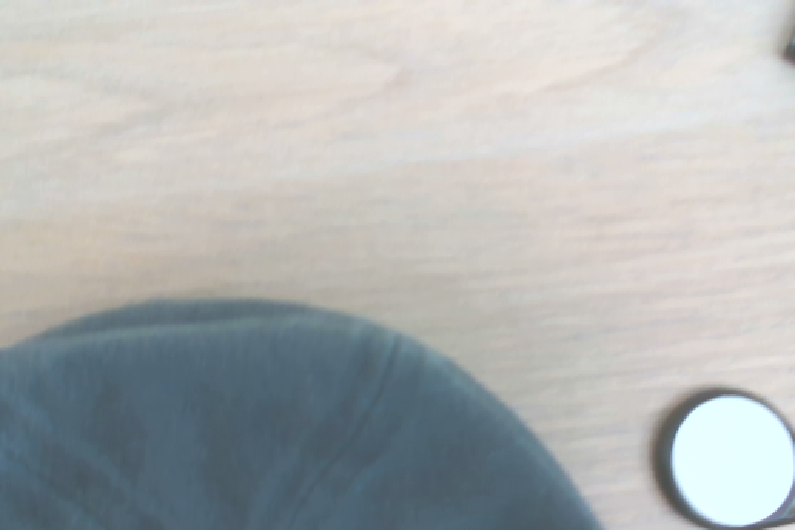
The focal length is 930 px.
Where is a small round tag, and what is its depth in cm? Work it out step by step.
Location: (734, 461)
Edges: (679, 401), (779, 526)
Size in the image = sqrt((779 - 679)**2 + (526 - 401)**2) = 160 px
Real size ~ 3.6 cm
Distance = focal length * real size / size in the image = 930 * 3.6 / 160 = 20.9 cm
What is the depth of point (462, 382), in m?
0.163
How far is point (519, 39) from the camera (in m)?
0.224
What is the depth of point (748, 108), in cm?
23.0
